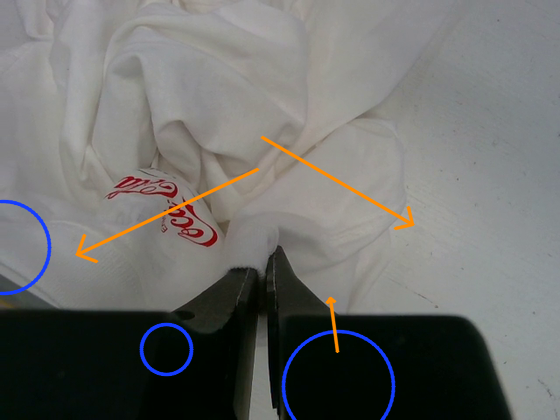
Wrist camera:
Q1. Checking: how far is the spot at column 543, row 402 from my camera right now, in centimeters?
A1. 25.8 centimetres.

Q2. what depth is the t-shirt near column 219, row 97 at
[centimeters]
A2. 18.2 centimetres.

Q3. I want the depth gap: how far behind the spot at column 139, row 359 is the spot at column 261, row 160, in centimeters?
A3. 17.6 centimetres.

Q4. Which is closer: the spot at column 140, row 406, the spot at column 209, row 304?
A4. The spot at column 140, row 406.

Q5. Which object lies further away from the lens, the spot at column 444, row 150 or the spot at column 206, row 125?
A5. The spot at column 444, row 150.

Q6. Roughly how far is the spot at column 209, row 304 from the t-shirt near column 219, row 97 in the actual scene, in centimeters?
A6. 13.1 centimetres.

